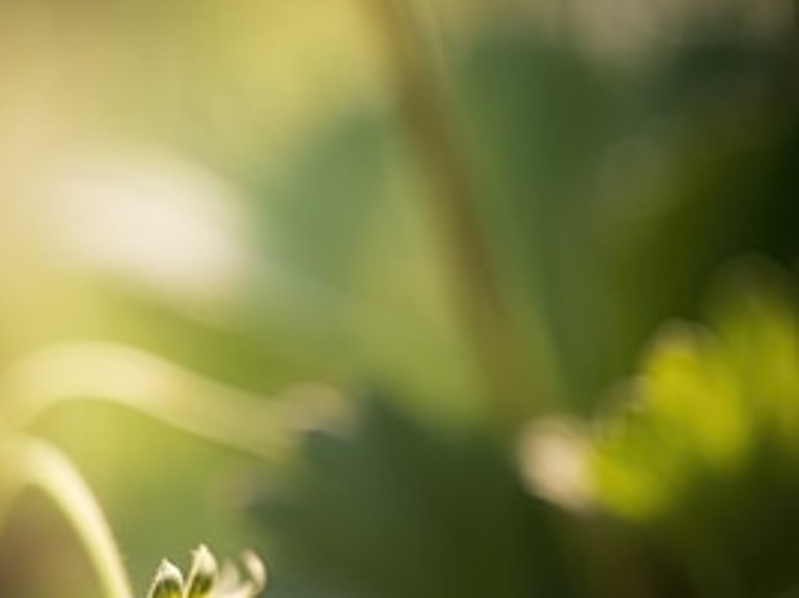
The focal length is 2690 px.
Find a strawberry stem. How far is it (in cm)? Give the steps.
Pixel: (139, 393)
Edge pixels: (4, 372), (285, 423)
Size in pixels = √((285 − 4)² + (423 − 372)²) = 286 px
Real size ≈ 3.1 cm
Depth = focal length × real size ÷ size in pixels = 2690 × 3.1 ÷ 286 = 29.2 cm
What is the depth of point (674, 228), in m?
0.29
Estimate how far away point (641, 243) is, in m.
0.29
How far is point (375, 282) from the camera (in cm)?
33.7
